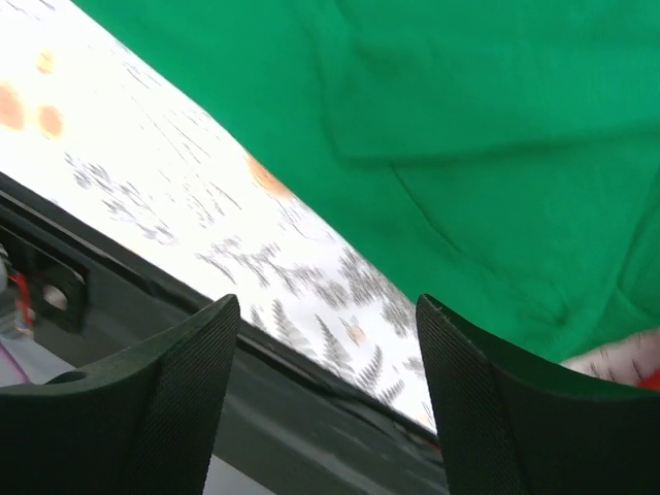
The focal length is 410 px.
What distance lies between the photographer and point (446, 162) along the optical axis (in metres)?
0.202

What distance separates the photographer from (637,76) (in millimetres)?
165

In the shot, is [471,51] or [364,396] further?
[364,396]

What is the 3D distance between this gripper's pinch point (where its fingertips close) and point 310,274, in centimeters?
10.4

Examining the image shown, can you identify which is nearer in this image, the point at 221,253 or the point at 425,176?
the point at 425,176

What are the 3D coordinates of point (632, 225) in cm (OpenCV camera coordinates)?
(14.0, -1.2, 18.5)

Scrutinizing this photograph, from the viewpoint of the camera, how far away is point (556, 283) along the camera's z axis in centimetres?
20.5

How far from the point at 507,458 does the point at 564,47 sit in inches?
6.75

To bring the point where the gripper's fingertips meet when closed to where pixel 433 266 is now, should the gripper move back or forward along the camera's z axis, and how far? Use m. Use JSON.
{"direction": "forward", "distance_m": 0.074}

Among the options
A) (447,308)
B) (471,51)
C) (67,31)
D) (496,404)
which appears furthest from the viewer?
(67,31)

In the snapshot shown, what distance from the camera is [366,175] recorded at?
0.712ft

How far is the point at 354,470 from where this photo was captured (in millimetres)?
302

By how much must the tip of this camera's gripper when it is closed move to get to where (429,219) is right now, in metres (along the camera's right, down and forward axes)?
(0.054, -0.037, 0.065)

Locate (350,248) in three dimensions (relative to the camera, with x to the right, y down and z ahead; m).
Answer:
(0.012, -0.002, 0.238)

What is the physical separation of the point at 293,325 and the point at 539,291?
150 mm

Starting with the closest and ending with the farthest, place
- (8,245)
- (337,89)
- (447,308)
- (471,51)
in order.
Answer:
(447,308), (471,51), (337,89), (8,245)

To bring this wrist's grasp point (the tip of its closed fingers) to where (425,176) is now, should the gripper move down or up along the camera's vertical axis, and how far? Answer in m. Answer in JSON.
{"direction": "up", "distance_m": 0.058}

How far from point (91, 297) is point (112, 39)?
0.662 ft

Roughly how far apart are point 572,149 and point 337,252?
130 mm

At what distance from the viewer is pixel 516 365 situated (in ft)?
0.273

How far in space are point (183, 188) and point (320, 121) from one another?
0.106 metres

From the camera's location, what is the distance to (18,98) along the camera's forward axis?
281 millimetres

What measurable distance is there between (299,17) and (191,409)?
186 mm

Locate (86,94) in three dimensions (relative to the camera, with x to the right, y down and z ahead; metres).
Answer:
(-0.159, -0.103, 0.261)

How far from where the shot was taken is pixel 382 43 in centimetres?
19.1

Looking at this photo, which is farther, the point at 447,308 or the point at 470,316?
the point at 470,316

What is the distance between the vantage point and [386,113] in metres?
0.202
